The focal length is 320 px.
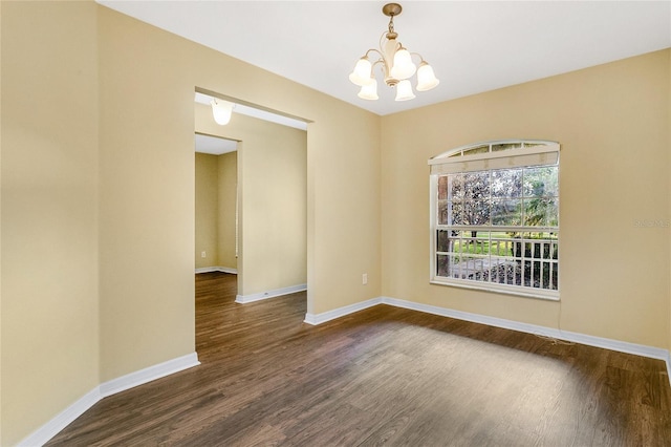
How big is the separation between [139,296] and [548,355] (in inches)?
135

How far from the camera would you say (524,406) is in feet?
6.91

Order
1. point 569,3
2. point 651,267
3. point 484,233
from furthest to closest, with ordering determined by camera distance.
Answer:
point 484,233 → point 651,267 → point 569,3

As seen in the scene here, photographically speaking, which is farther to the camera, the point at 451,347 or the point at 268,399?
the point at 451,347

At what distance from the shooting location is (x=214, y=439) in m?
1.79

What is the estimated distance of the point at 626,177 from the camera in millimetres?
2934

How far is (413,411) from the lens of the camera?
80.9 inches

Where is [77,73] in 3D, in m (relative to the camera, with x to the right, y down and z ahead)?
(-1.61, -0.93, 2.01)

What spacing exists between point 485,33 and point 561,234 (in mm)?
2087

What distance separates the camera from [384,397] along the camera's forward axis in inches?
87.4

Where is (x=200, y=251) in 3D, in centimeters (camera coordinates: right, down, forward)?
(-313, 64, 752)

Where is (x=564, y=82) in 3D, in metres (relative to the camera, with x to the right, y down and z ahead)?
(2.28, -1.41, 3.23)

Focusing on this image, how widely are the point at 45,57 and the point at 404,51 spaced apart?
207 cm

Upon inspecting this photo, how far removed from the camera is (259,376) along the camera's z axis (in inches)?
98.6

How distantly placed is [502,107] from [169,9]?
3327mm

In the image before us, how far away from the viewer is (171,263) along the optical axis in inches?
100

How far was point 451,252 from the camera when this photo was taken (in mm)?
4176

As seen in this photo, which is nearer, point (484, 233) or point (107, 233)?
point (107, 233)

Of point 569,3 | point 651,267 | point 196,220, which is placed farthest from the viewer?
point 196,220

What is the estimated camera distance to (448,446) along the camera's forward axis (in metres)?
1.74

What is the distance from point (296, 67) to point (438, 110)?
6.38ft

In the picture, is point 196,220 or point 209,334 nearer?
point 209,334

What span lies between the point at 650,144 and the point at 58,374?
4.71 m
